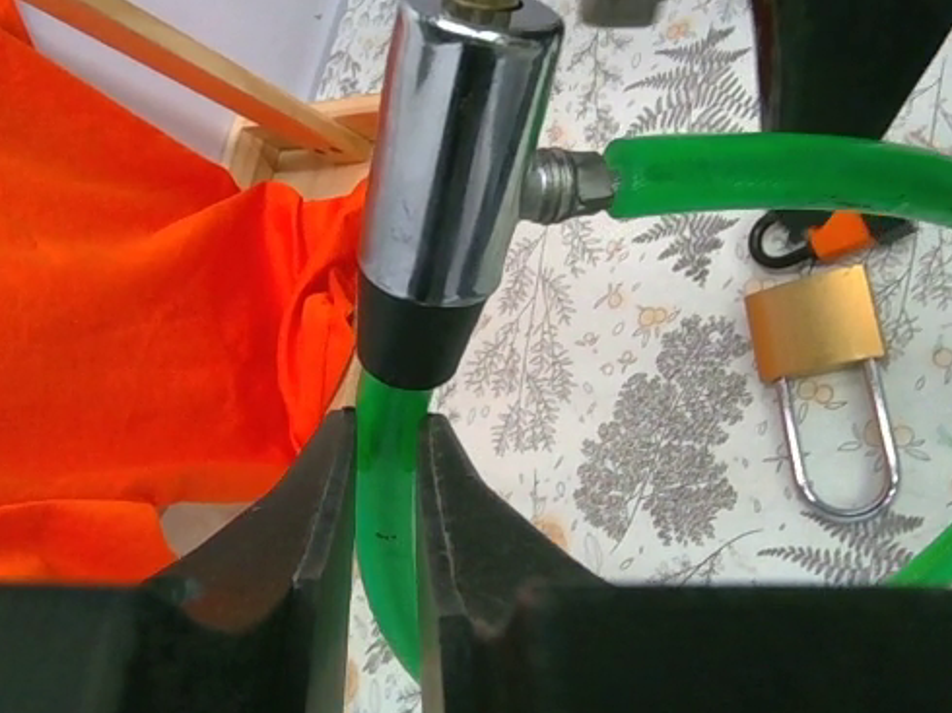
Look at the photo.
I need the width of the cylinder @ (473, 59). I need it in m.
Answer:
About 0.019 m across.
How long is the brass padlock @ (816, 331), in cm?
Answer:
11.2 cm, roughly.
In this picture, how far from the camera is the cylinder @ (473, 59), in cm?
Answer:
I'd say 9.4 cm.
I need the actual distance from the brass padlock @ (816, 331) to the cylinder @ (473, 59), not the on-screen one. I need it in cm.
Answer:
I'd say 35.0 cm.
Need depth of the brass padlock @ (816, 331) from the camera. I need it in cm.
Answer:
Roughly 38.8 cm from the viewpoint.
